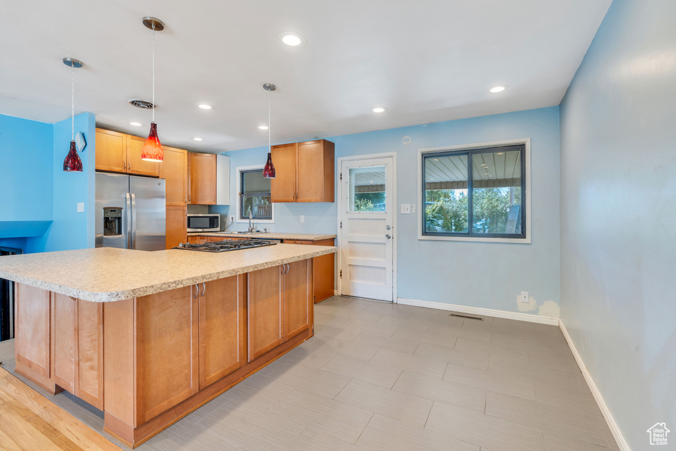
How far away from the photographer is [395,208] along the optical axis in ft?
13.9

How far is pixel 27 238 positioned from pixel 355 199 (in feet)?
15.4

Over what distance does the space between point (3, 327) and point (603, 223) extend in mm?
5627

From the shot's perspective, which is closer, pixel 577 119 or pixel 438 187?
pixel 577 119

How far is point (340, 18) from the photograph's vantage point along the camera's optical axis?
1.89 meters

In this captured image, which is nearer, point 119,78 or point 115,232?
point 119,78

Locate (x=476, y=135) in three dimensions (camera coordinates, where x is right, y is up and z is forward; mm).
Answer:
(1678, 1097, 3744)

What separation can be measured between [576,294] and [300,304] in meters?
2.37

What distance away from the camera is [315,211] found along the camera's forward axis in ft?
16.2

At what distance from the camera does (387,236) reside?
169 inches

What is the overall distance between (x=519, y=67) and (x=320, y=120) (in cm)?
220

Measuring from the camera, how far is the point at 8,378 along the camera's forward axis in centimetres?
225

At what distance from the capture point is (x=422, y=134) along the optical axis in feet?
13.3

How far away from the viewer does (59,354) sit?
1.96 metres

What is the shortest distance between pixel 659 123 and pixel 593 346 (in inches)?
61.4

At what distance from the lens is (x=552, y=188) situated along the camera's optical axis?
3363mm

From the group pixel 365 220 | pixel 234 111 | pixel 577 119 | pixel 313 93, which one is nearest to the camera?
pixel 577 119

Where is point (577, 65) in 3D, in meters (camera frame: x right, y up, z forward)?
(1.90, 1.27, 2.45)

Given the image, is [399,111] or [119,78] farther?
[399,111]

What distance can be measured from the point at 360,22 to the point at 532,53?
4.45 ft

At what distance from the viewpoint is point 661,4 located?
123cm

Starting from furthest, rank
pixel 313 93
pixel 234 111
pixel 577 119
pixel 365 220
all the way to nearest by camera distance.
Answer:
pixel 365 220 → pixel 234 111 → pixel 313 93 → pixel 577 119

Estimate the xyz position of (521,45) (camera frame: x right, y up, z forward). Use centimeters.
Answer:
(130, 128, 219)
